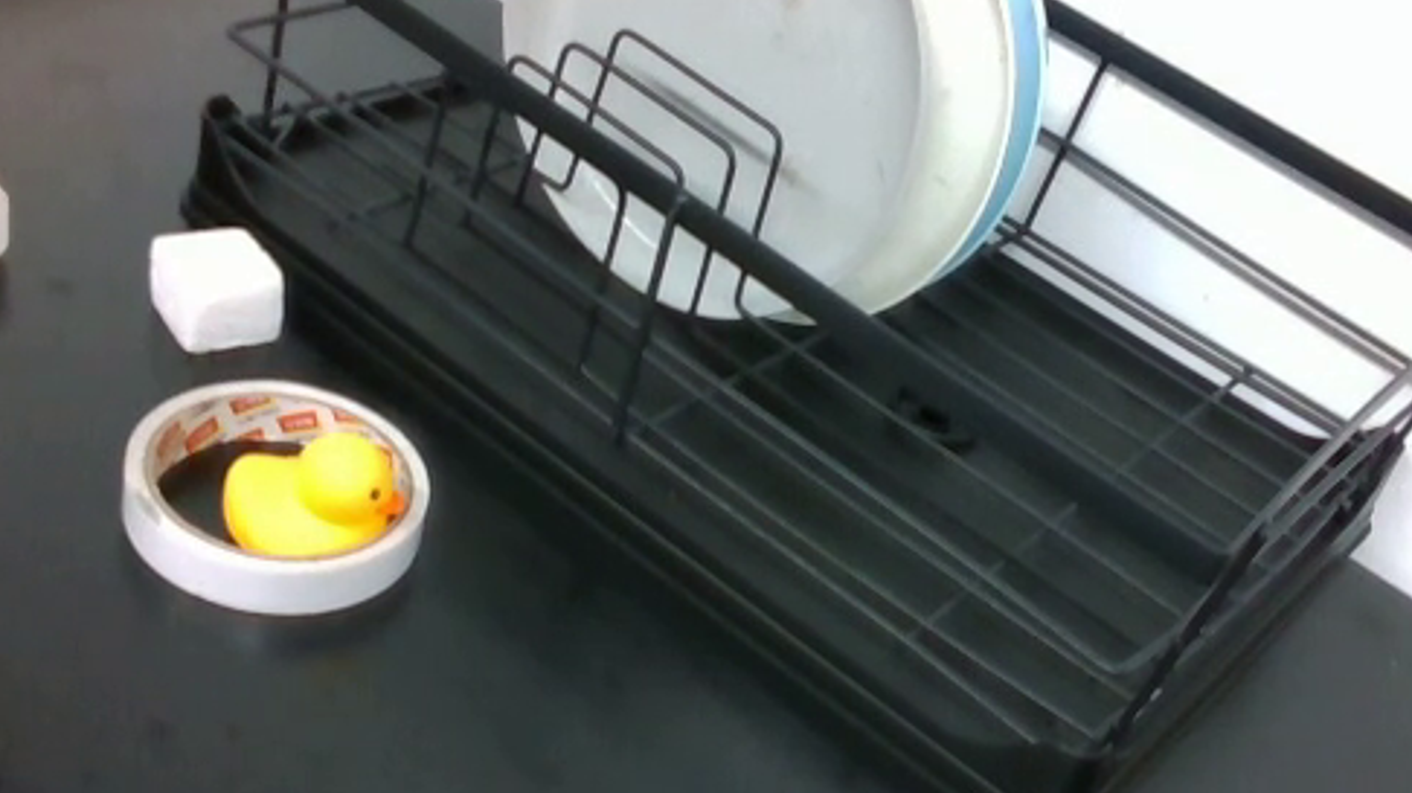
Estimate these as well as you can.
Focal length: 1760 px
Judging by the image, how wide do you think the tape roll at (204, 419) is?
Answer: 9.0 cm.
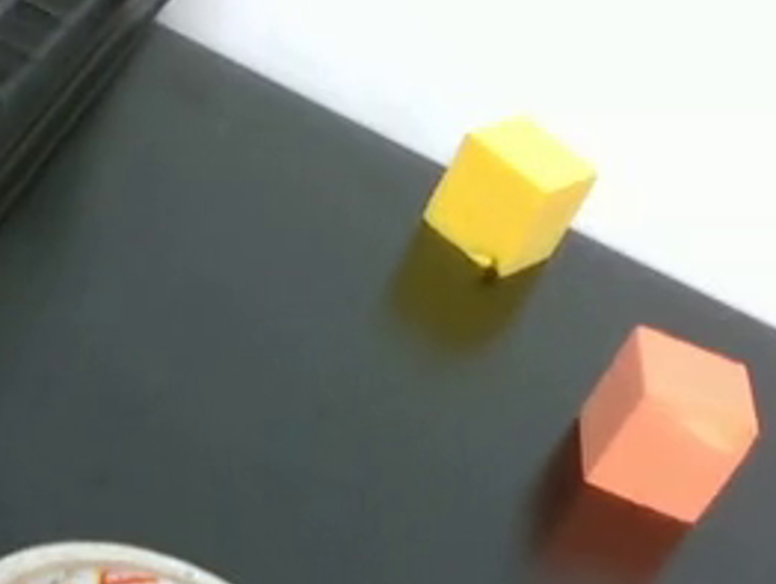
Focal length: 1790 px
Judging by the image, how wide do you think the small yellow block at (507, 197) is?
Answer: 4.4 cm.
